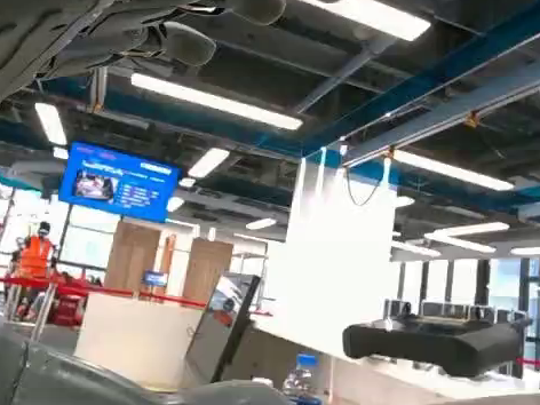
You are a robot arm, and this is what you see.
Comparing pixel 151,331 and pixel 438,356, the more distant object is pixel 151,331.
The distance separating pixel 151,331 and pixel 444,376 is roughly 1.098 m.
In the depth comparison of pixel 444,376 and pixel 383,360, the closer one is pixel 444,376.
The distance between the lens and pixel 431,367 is 0.559 m.
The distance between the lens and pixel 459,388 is 0.487 m.
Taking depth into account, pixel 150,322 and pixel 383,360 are 0.998 m apart.
